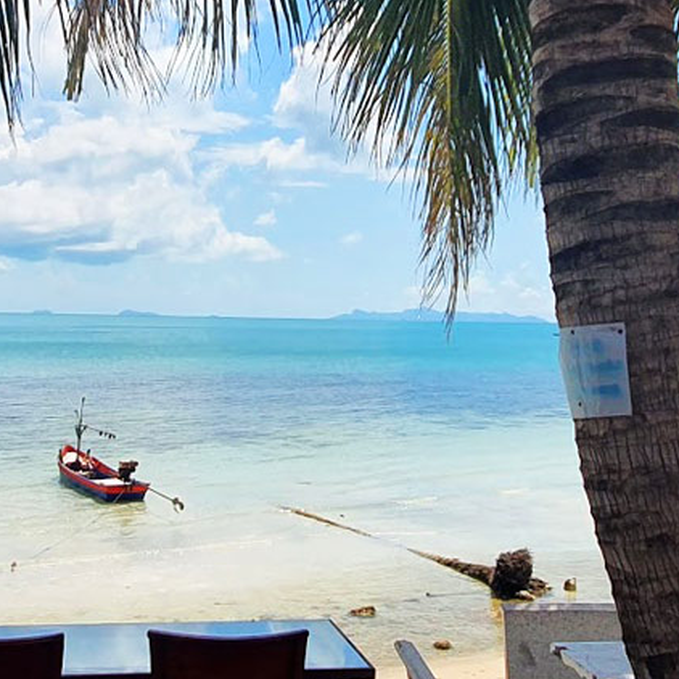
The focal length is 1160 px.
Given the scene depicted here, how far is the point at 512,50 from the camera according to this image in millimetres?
5298

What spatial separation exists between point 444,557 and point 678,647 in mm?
14286

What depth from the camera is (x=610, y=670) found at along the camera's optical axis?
3688 mm

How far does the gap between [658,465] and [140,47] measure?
11.3 feet

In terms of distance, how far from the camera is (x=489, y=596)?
13.4 meters

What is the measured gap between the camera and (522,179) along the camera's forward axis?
6.33 metres

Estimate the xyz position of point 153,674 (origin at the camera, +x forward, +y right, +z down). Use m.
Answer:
(3.37, -0.51, 0.93)

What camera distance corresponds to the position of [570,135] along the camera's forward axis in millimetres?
2389

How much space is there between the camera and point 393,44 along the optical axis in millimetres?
5683

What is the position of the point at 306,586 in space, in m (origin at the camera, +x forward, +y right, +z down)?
(14.75, -0.39, 3.02)

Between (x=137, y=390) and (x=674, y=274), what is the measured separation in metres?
61.7

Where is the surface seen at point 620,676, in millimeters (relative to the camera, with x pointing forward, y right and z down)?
(3583, 854, 1012)

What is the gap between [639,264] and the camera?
7.60 feet

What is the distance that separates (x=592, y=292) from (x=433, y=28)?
11.8ft

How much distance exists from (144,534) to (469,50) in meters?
16.0

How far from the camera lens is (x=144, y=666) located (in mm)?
3773

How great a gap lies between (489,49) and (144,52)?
1.58 m

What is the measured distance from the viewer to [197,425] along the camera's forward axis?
1727 inches
